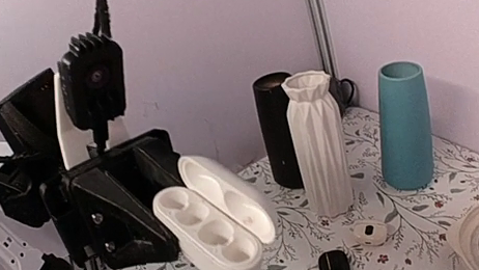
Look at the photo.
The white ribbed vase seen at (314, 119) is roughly 7.6 cm across.
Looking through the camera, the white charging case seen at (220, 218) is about 16.3 cm away.
